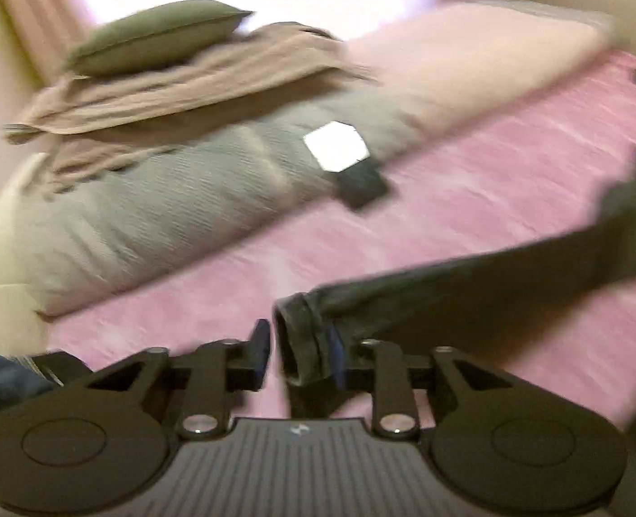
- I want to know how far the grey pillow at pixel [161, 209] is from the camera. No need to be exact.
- 0.50 m
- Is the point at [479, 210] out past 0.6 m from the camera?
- nope
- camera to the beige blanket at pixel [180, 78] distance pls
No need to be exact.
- 0.51 m
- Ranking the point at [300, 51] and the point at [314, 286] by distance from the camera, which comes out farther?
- the point at [300, 51]
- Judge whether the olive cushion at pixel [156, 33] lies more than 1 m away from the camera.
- nope
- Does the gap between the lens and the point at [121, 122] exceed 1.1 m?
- nope
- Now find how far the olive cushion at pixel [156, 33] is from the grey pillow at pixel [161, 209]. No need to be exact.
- 0.33 m
